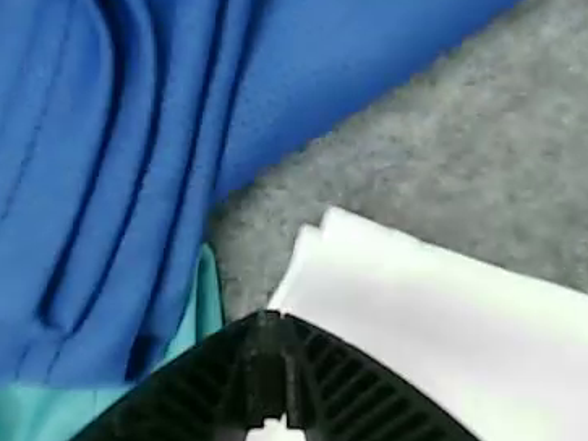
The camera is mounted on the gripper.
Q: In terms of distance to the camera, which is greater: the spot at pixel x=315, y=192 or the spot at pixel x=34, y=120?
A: I'd go with the spot at pixel x=315, y=192.
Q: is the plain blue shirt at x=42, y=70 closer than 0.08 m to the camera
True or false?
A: False
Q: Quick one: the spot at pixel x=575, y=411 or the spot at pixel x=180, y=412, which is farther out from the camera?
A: Looks like the spot at pixel x=575, y=411.
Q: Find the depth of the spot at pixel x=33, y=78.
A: About 0.113 m.
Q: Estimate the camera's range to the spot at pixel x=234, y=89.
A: Approximately 0.119 m.
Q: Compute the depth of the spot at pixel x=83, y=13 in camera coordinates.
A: Approximately 0.109 m.
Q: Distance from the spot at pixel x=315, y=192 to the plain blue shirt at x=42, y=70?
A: It's about 0.053 m.
